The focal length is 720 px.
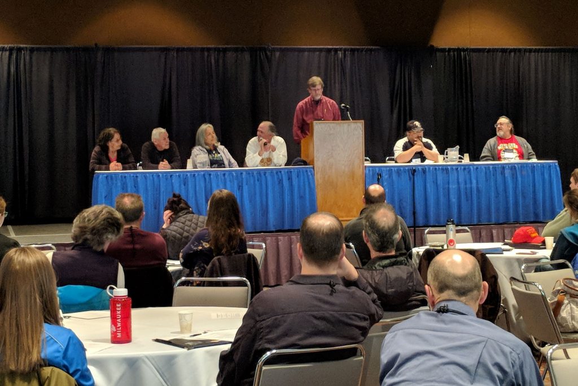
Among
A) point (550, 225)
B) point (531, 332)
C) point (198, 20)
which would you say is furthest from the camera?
point (198, 20)

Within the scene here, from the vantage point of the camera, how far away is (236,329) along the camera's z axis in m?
3.25

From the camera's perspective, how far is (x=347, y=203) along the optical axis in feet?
25.9

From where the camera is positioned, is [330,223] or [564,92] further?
[564,92]

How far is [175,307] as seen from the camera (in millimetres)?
3865

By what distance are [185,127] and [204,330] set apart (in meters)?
8.06

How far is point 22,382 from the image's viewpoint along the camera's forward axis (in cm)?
224

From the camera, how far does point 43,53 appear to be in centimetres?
1066

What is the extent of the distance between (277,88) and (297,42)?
930mm

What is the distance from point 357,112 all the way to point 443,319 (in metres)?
9.63

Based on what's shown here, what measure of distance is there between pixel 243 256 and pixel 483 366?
281 centimetres

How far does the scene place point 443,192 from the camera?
27.2 feet

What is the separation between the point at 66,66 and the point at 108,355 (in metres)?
8.76

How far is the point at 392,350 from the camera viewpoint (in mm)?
2035

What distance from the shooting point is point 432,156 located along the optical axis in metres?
8.47

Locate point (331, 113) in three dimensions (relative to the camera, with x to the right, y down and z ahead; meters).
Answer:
(0.54, -1.00, 9.07)

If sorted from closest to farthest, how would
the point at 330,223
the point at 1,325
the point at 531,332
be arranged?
the point at 1,325
the point at 330,223
the point at 531,332

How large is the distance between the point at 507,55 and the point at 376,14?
231 centimetres

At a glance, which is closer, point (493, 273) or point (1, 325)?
point (1, 325)

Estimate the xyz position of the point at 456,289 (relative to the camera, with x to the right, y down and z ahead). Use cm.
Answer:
(50, 29, 215)

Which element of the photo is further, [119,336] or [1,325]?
[119,336]

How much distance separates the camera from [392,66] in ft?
38.0

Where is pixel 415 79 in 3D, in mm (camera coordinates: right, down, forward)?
(2038, -1816, 11586)
